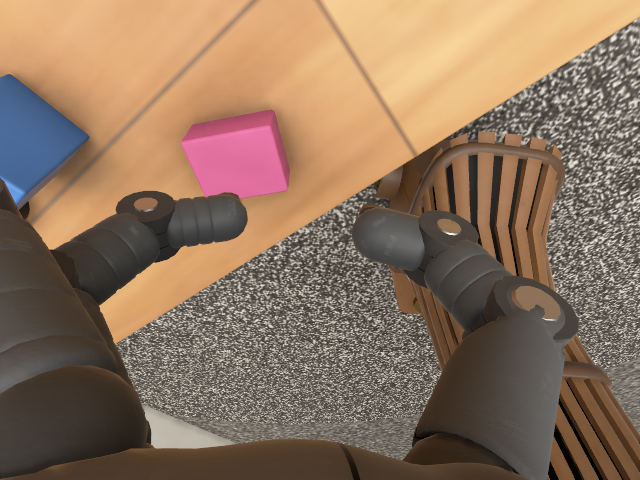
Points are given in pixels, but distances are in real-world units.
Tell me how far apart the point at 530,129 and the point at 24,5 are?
1163 millimetres

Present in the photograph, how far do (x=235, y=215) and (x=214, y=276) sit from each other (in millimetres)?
220

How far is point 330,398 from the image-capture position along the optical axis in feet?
6.783

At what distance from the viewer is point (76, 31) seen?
0.631ft

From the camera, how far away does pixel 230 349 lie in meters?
1.721

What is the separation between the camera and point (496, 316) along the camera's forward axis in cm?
8.9

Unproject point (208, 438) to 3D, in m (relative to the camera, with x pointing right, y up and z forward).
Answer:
(-0.725, -1.291, 2.295)

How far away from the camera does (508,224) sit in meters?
0.807

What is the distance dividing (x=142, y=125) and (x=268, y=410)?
87.75 inches

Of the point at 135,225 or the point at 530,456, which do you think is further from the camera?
the point at 135,225

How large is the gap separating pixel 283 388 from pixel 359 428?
0.729 m

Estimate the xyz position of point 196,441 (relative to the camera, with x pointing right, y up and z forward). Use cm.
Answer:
(-77.6, -126.7, 221.8)

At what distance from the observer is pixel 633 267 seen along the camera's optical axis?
4.644ft

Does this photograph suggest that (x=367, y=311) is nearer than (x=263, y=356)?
Yes

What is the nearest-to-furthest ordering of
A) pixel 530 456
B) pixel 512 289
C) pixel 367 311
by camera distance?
pixel 530 456, pixel 512 289, pixel 367 311

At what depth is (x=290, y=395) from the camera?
2.033 m

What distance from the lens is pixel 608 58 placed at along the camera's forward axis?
0.913 m

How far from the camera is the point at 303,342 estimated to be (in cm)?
169.7

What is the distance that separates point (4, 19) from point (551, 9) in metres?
0.294

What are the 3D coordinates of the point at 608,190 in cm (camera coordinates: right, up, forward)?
(96.1, 16.5, 117.5)

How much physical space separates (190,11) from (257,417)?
7.829 ft

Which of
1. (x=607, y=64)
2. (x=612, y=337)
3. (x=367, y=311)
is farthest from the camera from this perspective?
(x=612, y=337)
